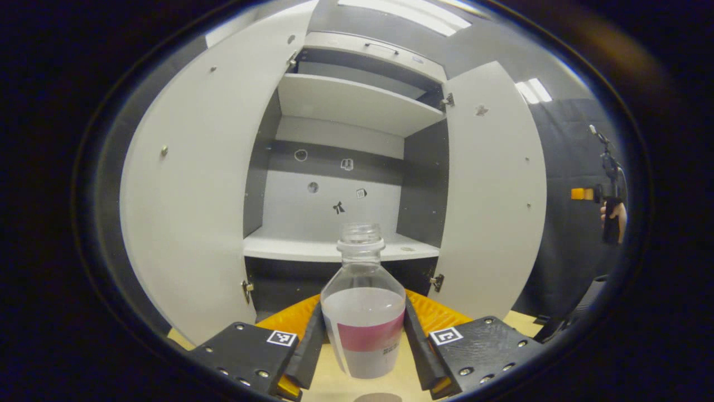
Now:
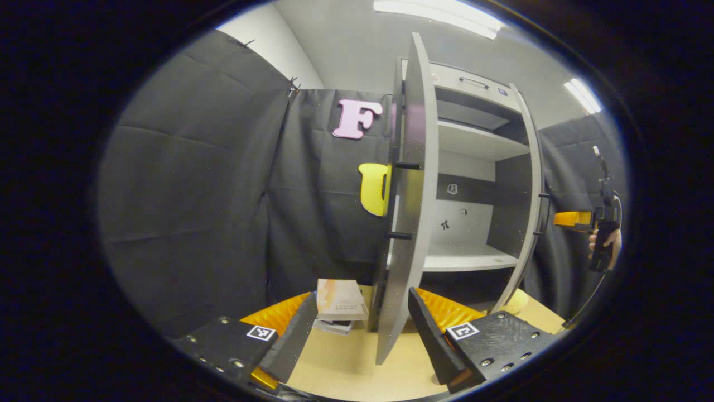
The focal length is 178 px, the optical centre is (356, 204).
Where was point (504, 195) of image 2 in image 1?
[414, 175]
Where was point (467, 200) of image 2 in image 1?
[366, 179]
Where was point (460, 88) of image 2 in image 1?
[364, 51]
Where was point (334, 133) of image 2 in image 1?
hidden
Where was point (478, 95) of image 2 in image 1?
[386, 59]
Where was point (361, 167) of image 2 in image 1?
hidden
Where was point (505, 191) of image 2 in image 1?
[416, 170]
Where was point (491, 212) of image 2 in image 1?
[398, 194]
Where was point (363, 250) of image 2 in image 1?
hidden
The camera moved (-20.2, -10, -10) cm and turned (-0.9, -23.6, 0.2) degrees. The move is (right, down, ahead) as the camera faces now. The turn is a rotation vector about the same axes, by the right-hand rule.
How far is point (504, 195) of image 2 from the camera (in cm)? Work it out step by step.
Same point in image 1: (414, 175)
Lens distortion: too large to triangulate
Estimated depth: about 58.4 cm
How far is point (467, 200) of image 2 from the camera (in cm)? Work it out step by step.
Same point in image 1: (366, 179)
Lens distortion: too large to triangulate
Estimated depth: about 69.4 cm
